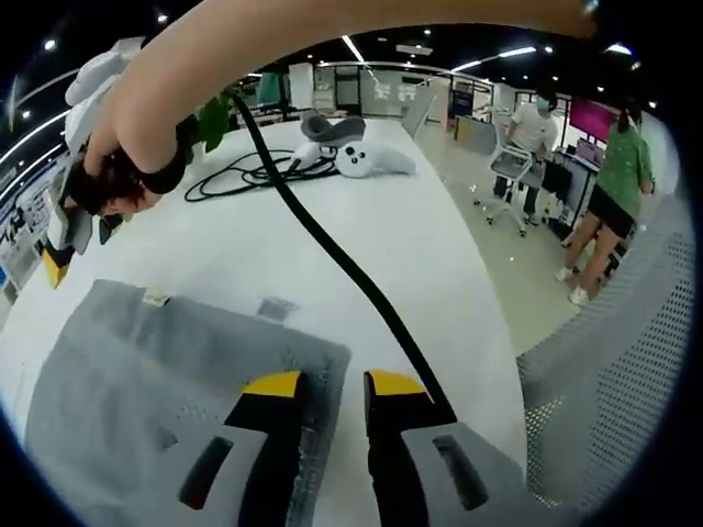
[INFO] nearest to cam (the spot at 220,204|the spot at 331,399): the spot at 331,399
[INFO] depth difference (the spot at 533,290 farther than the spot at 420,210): 1065 millimeters
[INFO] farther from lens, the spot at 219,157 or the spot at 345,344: the spot at 219,157
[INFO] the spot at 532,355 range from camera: 118 millimeters
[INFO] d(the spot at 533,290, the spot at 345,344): 1880 millimeters
